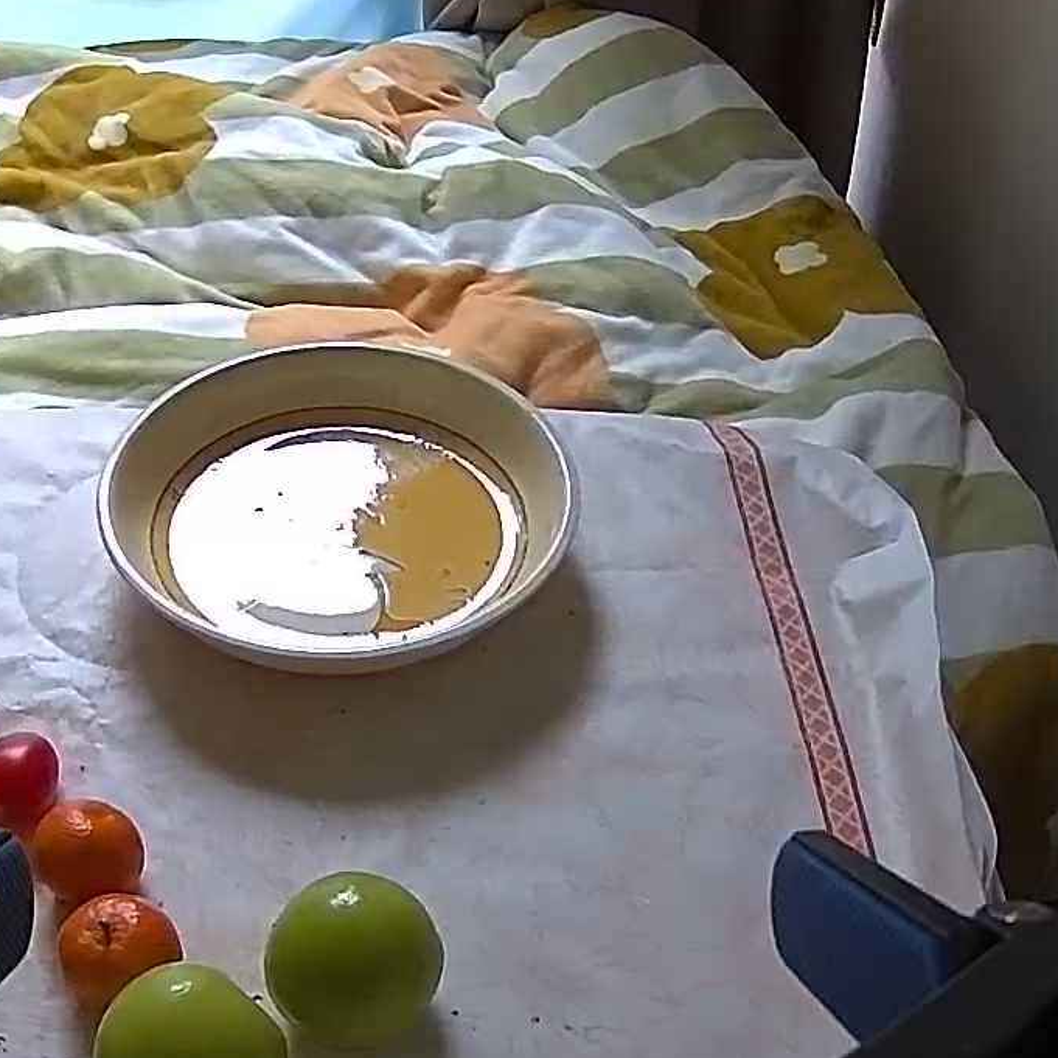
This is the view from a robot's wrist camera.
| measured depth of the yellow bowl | 21.6 inches |
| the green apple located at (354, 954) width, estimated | 2.0 inches |
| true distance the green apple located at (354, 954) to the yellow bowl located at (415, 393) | 11.8 inches |
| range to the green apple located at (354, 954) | 12.6 inches |
